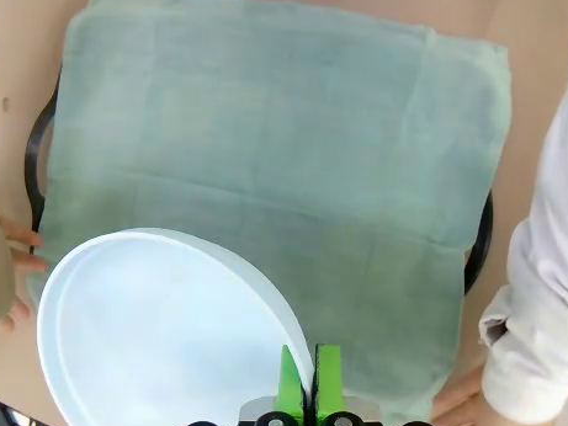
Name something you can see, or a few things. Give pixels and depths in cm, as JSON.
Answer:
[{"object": "mat", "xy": [276, 133], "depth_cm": 37.3}, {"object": "dark tray", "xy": [32, 165], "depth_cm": 38.5}, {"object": "light blue bowl", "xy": [154, 342], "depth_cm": 16.6}]

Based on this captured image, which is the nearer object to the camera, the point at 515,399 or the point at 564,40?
the point at 515,399

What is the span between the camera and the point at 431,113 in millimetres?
346

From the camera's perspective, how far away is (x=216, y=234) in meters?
0.39

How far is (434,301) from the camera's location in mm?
348

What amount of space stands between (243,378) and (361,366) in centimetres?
22.4

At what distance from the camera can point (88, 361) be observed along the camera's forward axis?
169 millimetres

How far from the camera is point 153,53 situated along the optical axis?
14.96 inches

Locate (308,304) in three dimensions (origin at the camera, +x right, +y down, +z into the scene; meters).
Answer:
(0.021, 0.078, 0.376)

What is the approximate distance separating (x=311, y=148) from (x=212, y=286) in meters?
0.23

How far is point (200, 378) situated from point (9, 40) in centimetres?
46.9

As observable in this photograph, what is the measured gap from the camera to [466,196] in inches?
13.28

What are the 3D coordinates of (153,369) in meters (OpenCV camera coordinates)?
(-0.054, 0.063, 0.169)

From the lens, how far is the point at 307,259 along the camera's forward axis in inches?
14.73

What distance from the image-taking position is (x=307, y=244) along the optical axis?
0.37 m

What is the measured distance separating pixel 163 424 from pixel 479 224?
27.2cm

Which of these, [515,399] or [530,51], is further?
[530,51]

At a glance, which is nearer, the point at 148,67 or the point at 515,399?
the point at 515,399
